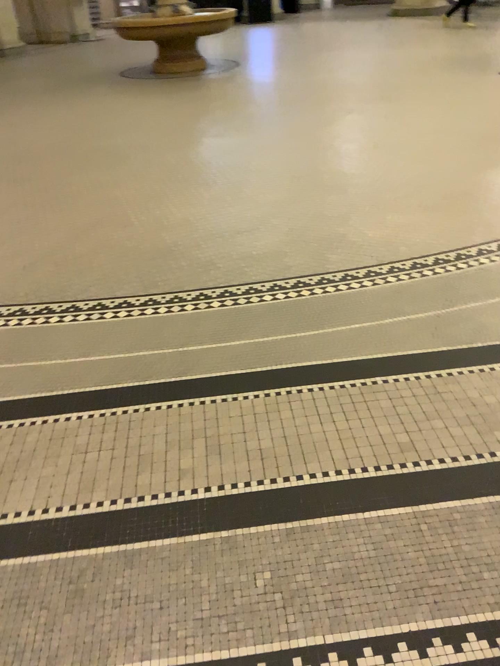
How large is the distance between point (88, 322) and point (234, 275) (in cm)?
76

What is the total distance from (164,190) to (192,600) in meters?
3.16

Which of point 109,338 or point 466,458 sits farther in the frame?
point 109,338

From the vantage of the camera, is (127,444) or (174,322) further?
(174,322)

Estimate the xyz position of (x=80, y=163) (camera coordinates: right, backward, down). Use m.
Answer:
(-1.43, -4.70, -1.38)

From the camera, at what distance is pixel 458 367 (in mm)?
2078

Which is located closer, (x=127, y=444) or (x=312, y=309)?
(x=127, y=444)

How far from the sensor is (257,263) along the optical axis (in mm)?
2928

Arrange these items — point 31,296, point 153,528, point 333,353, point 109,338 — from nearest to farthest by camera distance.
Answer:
point 153,528 < point 333,353 < point 109,338 < point 31,296

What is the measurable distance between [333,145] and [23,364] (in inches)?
132

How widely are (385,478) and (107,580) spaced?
32.7 inches

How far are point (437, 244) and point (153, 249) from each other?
1.57 meters

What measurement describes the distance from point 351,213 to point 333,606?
2534 millimetres

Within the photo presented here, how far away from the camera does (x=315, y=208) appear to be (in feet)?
11.5

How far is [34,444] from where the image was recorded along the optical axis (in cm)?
187

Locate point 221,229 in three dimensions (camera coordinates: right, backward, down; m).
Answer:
(-0.17, -3.34, -0.59)

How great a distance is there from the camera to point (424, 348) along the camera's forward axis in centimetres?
219

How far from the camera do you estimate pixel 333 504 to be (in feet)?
5.20

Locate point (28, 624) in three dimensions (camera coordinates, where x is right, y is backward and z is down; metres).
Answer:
(-0.54, -1.34, 0.73)

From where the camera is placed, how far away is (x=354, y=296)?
2.58 meters

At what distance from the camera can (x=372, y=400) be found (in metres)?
1.96

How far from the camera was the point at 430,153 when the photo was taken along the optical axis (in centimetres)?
436

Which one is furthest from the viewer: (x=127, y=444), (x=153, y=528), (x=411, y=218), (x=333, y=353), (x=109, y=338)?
(x=411, y=218)
